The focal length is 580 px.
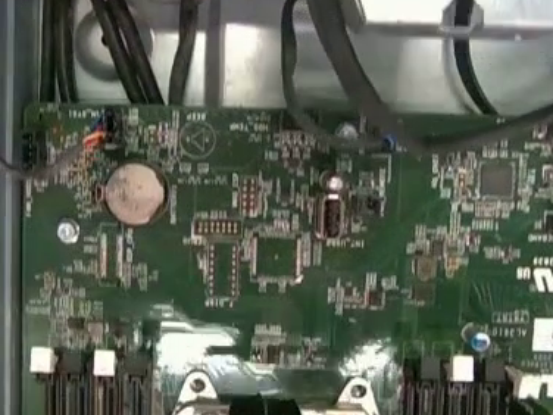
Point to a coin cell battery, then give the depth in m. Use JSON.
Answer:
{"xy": [131, 194], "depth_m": 0.193}

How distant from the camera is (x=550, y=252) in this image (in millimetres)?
209

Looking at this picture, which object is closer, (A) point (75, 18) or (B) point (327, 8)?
(B) point (327, 8)

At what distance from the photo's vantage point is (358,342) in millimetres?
207

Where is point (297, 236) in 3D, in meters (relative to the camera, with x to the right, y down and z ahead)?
(0.007, 0.010, 0.204)

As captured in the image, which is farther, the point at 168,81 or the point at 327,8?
the point at 168,81

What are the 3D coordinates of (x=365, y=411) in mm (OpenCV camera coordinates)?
(31, 71, 206)

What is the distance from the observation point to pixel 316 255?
20.5 centimetres

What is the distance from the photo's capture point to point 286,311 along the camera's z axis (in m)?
0.205

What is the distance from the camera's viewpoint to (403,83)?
21.5 cm

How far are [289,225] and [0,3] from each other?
0.390 ft

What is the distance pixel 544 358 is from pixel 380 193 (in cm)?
8.3

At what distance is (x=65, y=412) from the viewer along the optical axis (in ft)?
0.662

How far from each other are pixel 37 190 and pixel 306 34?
0.365ft

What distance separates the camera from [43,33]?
0.207m

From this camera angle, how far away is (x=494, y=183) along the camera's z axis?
20.6 cm

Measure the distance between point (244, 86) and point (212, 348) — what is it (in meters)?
0.095

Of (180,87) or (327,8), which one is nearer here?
(327,8)
